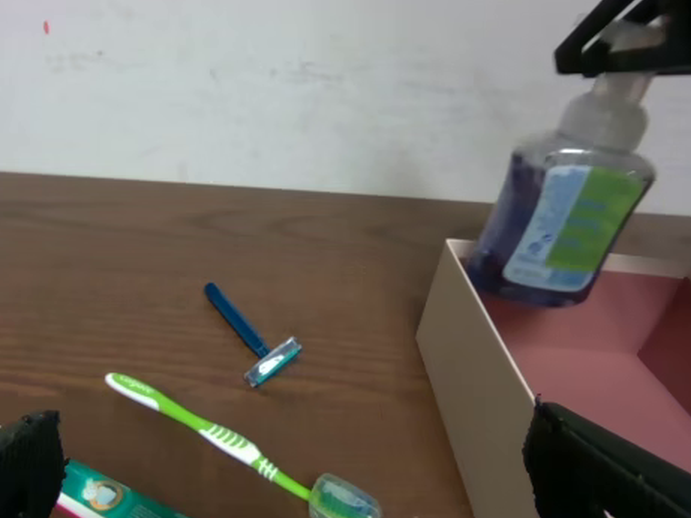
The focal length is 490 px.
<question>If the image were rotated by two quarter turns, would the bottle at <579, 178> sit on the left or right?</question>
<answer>left</answer>
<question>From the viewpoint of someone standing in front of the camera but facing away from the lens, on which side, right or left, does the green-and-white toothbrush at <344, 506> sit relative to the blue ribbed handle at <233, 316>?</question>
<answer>right</answer>
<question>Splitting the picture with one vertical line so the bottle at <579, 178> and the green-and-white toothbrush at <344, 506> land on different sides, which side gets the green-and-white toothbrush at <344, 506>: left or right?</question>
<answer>left</answer>
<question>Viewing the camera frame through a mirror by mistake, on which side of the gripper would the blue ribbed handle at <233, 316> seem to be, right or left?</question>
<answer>right</answer>
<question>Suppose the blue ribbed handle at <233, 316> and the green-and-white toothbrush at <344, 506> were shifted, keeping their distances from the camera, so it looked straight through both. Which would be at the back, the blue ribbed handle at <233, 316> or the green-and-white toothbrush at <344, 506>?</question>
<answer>the blue ribbed handle</answer>
